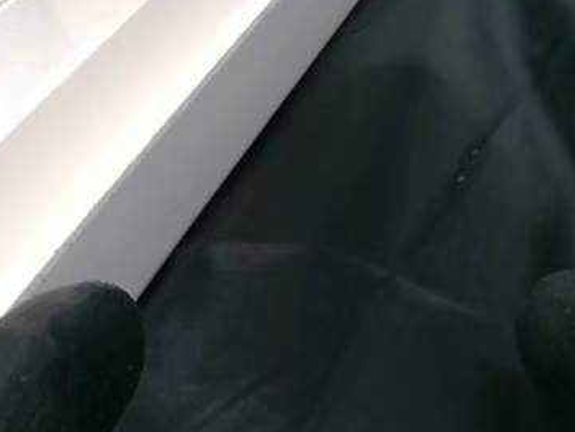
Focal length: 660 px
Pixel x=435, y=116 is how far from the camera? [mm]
I'd estimate 157mm.
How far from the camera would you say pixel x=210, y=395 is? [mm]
I'd estimate 121mm.
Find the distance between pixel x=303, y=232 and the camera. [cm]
Estimated at 14cm.
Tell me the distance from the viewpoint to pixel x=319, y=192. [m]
I'd say 0.15m.
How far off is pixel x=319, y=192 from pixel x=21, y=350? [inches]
My estimate is 3in.
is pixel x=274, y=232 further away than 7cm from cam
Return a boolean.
True
